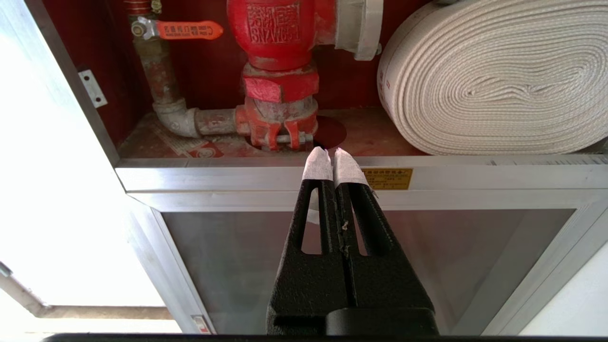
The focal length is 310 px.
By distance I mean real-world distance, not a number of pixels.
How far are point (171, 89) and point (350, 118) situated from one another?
0.25 m

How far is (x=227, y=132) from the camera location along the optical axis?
42.5 centimetres

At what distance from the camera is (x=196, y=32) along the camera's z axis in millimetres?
316

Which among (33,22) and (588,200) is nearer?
(33,22)

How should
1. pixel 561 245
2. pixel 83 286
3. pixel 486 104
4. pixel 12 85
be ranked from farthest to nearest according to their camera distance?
pixel 83 286 → pixel 12 85 → pixel 561 245 → pixel 486 104

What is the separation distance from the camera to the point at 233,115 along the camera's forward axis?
417 millimetres

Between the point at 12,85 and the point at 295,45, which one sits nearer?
the point at 295,45

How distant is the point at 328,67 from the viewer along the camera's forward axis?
452 millimetres

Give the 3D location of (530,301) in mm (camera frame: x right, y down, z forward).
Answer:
(411, 235, 555)

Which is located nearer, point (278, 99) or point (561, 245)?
point (278, 99)

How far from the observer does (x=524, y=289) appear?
530 mm

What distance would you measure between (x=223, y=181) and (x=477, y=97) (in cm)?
31.5

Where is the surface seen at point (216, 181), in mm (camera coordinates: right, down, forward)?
(-110, 10, 382)

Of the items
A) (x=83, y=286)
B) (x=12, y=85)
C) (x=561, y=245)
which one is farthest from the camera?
(x=83, y=286)

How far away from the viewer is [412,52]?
12.51 inches

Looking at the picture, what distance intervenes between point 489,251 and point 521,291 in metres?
0.15

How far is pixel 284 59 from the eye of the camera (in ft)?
1.10

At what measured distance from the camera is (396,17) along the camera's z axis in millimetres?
399

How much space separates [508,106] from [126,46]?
0.49 meters

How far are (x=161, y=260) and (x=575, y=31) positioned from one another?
0.60 meters

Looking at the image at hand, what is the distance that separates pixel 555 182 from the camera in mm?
372

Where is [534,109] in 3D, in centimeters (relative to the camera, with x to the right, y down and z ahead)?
(26.7, -7.4, 35.4)

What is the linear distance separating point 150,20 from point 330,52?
23.0 centimetres
